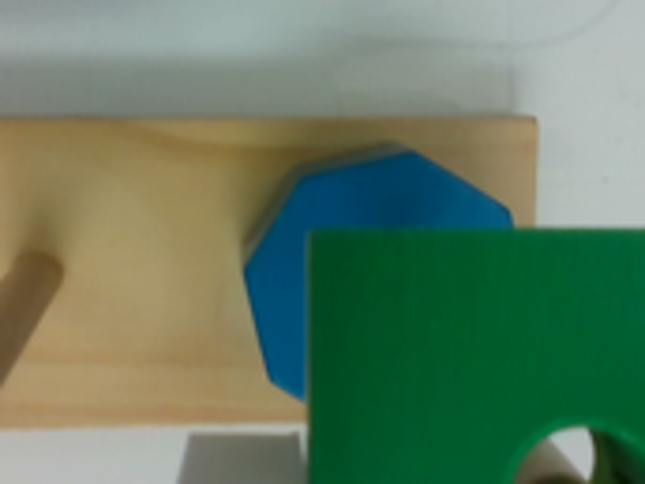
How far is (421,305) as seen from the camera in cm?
13.2

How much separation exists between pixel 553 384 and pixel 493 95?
0.22m

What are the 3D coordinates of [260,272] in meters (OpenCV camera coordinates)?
(-0.016, 0.008, 0.293)

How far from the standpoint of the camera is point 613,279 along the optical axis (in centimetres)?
13.2

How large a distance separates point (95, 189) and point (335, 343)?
195 mm

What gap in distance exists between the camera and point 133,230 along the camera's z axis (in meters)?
0.32

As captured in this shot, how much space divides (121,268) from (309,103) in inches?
2.84

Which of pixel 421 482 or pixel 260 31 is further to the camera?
pixel 260 31

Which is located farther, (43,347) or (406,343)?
(43,347)

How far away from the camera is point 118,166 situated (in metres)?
0.31

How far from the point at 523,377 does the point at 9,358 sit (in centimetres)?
13.7

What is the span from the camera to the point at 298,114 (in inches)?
13.13

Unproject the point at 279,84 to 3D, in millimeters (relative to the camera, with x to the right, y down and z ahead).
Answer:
(-12, -46, 332)

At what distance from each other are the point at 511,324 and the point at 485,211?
0.536 feet

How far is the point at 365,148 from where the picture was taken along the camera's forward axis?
0.31 meters

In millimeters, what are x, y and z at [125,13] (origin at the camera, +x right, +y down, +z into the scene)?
(-56, -65, 324)

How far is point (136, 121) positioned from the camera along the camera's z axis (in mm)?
312

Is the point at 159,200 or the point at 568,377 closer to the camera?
the point at 568,377

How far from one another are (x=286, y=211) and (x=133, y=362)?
69 mm

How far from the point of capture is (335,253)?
0.13 metres

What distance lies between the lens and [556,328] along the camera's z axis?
13.2cm
